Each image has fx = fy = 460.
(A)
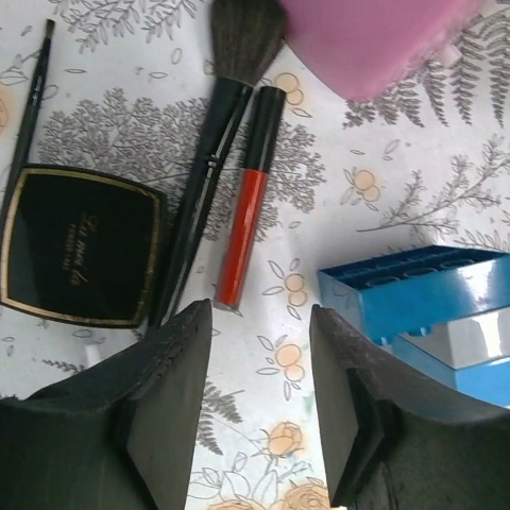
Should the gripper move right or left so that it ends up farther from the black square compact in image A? right
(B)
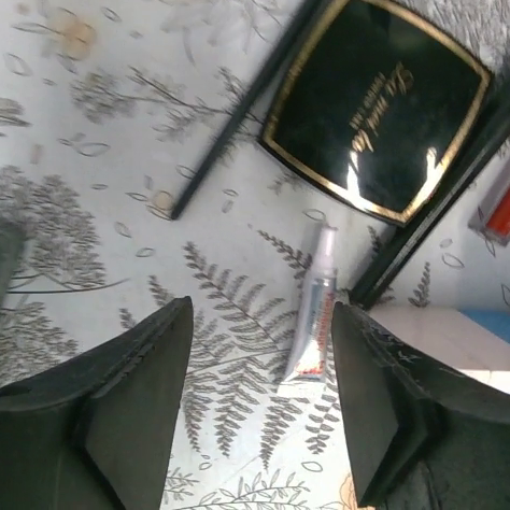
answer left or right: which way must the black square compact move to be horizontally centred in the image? left
